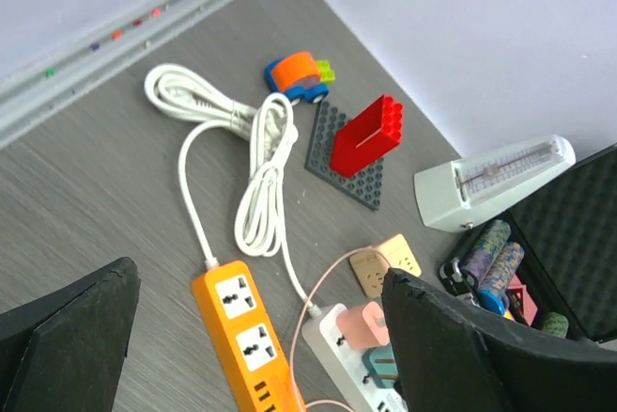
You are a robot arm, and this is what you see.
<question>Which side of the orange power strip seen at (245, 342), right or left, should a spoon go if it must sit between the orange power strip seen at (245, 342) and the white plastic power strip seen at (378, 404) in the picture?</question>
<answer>right</answer>
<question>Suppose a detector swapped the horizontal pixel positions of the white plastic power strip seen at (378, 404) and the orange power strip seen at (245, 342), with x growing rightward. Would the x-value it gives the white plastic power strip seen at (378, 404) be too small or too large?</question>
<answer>too small</answer>
